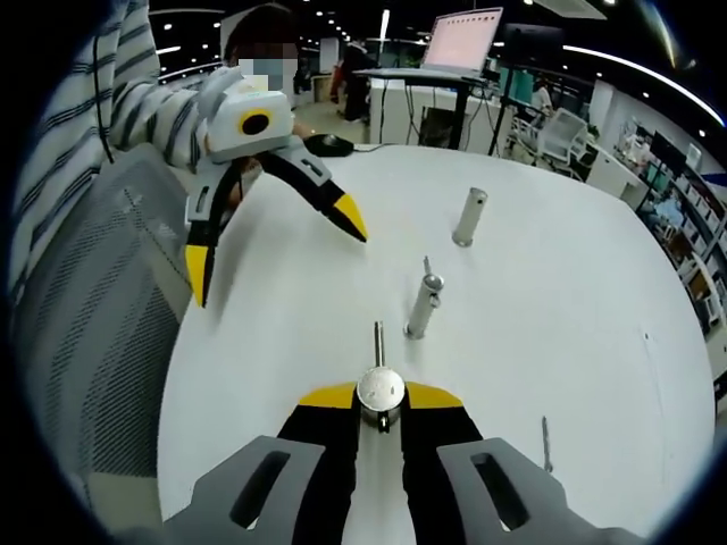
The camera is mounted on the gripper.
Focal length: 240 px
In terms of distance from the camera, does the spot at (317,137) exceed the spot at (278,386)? yep
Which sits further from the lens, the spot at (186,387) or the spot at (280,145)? The spot at (280,145) lies farther out.
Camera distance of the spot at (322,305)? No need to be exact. 199 mm or so.
